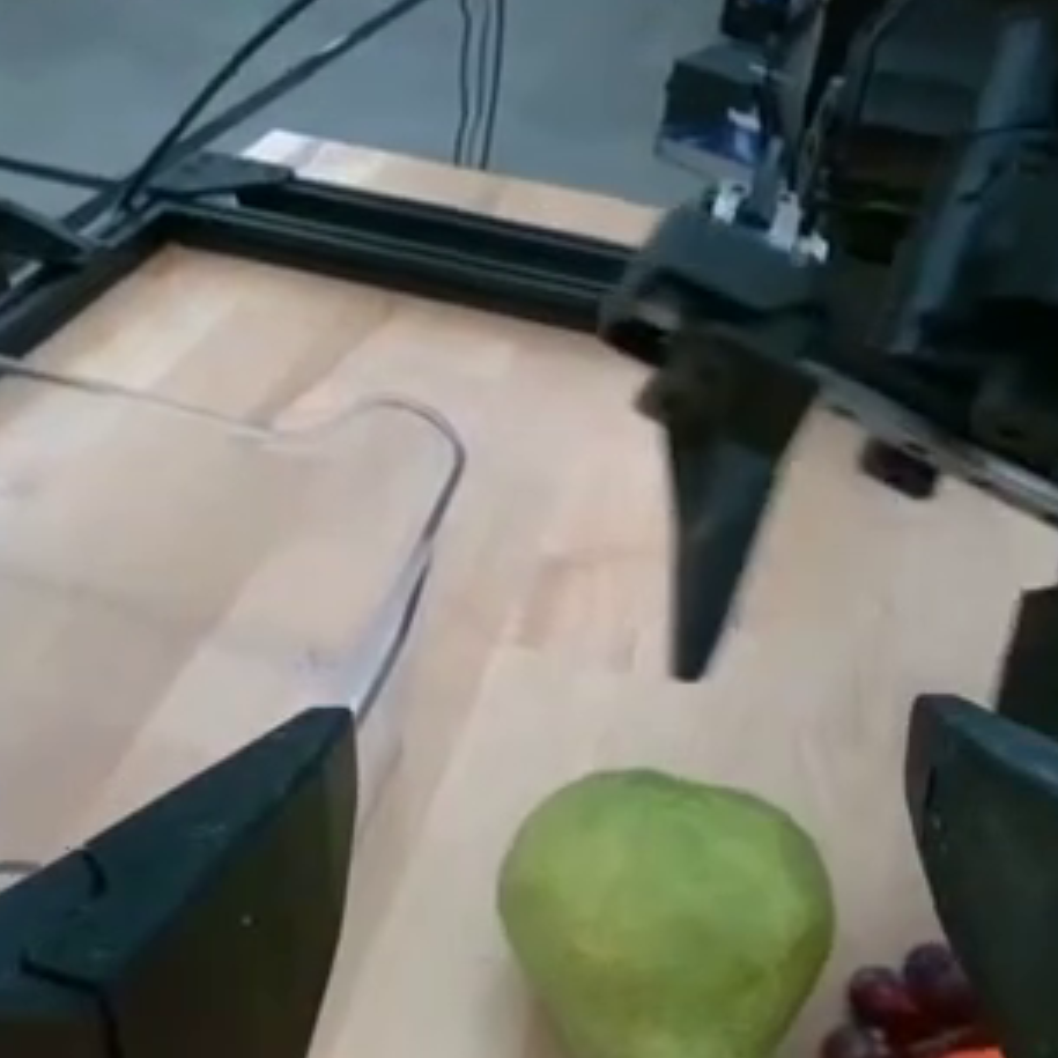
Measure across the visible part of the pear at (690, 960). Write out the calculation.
Actual size ≈ 6.9 cm
Edges: (518, 960), (823, 960)
Apparent size = 823 - 518 = 305 px
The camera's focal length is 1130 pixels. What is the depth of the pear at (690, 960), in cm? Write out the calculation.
Depth = focal length * actual size / apparent size = 1130 * 6.9 / 305 = 25.6 cm
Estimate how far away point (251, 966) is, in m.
0.078
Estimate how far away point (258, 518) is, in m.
0.436
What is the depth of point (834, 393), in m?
0.267
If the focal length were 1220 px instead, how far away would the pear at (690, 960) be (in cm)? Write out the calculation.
Depth = focal length * actual size / apparent size = 1220 * 6.9 / 305 = 27.6 cm
